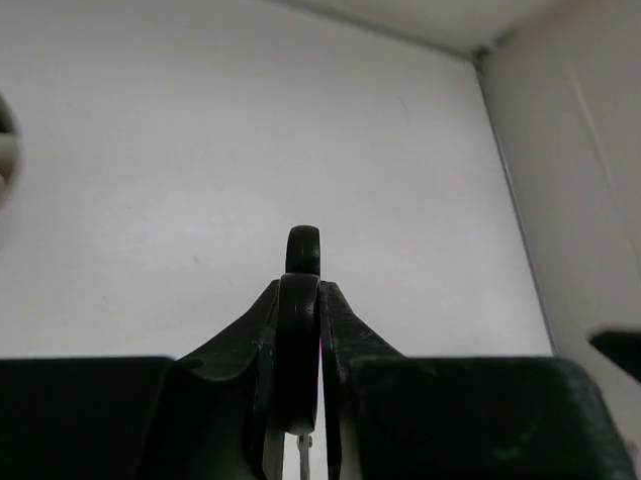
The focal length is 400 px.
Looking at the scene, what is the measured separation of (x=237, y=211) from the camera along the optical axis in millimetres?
432

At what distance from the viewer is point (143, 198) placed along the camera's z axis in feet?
1.24

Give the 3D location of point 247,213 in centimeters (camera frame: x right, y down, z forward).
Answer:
(-8.1, -2.9, 43.9)

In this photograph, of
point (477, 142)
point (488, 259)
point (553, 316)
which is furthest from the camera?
point (553, 316)

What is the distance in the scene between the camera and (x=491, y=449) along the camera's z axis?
0.098ft

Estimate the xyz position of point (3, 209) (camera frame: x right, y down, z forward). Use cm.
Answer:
(-25.3, -2.4, 31.3)

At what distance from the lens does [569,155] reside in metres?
0.77

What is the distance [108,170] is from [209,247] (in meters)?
0.12

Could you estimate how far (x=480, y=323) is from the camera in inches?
25.21

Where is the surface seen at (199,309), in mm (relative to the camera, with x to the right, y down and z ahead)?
(-118, 68, 385)

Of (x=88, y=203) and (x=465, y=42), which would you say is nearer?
(x=88, y=203)

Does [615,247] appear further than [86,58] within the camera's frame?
Yes

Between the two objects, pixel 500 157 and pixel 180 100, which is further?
pixel 500 157

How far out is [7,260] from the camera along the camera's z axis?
0.31 metres

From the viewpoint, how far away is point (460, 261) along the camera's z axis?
0.65 m

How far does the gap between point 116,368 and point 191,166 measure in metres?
0.41

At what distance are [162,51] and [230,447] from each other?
1.509 ft

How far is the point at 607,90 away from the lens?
712 millimetres

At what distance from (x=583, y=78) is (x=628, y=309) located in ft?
1.44

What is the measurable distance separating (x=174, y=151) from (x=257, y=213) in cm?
10.8

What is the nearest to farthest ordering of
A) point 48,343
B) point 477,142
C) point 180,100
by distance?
point 48,343
point 180,100
point 477,142

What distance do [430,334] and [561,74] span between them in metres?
0.59

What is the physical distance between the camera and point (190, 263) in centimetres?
39.0
